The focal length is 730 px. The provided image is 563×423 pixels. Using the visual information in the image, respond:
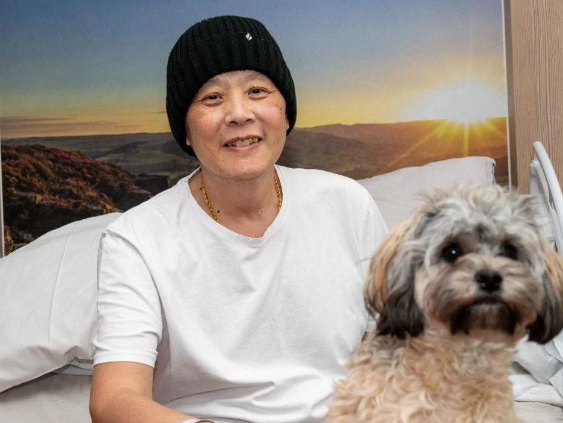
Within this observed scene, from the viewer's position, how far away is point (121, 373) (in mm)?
1611

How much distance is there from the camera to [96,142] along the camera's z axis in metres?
3.25

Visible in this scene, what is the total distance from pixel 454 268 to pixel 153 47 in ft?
7.74

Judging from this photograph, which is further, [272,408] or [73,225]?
[73,225]

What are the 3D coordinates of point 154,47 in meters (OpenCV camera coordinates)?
(-0.57, -0.73, 3.27)

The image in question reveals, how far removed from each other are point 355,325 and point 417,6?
1798 mm

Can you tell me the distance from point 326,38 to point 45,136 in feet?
4.35

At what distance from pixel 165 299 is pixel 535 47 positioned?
80.3 inches

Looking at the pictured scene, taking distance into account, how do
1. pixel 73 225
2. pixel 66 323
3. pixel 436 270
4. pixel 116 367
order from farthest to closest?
1. pixel 73 225
2. pixel 66 323
3. pixel 116 367
4. pixel 436 270

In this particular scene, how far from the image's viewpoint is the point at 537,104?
305cm

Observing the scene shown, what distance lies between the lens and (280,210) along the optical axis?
1.96 meters

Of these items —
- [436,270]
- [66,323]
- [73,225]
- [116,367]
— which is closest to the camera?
[436,270]

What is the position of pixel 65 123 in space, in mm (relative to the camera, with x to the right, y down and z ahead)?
(-959, -389, 3245)

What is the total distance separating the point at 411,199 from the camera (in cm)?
282

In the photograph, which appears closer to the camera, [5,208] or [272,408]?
[272,408]

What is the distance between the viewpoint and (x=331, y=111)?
3.23 metres

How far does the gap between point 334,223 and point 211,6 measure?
168 centimetres

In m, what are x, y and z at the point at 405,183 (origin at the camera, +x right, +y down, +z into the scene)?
(0.49, -0.11, 2.91)

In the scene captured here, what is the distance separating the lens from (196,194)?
202 centimetres

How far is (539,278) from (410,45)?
6.95 feet

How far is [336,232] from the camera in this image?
6.40ft

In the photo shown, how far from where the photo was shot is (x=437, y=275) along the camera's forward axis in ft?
4.06

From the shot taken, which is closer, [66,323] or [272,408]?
[272,408]
